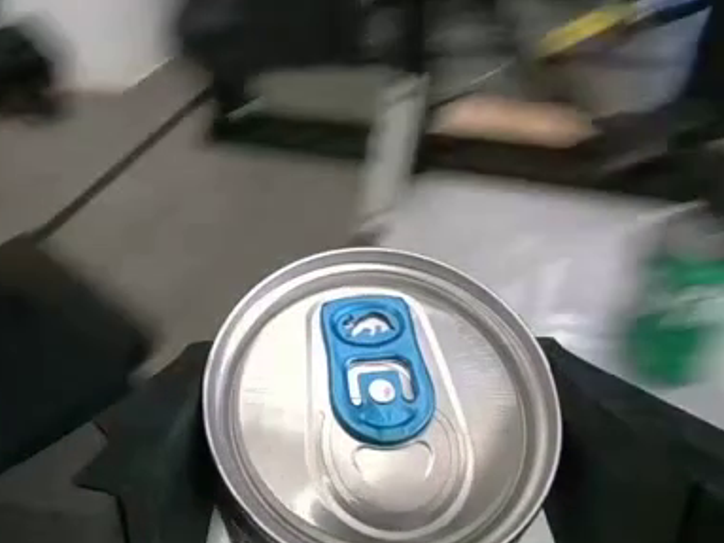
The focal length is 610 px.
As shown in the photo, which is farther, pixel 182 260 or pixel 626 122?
pixel 182 260

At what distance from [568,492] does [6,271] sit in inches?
36.84

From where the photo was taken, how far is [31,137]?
8.461ft

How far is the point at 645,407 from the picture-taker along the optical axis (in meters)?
0.082

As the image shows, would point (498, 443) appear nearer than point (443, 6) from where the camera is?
Yes

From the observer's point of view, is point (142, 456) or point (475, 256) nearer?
point (142, 456)

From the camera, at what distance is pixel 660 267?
0.392m

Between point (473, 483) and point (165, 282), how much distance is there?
180.7cm

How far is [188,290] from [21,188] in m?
1.030

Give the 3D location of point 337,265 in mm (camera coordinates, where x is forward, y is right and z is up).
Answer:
(100, -4, 1)

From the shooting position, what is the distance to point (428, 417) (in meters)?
0.086

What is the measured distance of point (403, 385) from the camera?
8.9cm

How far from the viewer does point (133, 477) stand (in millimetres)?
62

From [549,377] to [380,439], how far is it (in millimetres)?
27

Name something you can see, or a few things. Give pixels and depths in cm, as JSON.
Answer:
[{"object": "soda can", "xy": [375, 407], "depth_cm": 8.5}]

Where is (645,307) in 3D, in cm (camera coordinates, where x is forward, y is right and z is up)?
(40.6, 18.0, -2.3)

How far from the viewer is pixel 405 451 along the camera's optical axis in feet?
0.272

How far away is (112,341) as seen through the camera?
74.2 centimetres
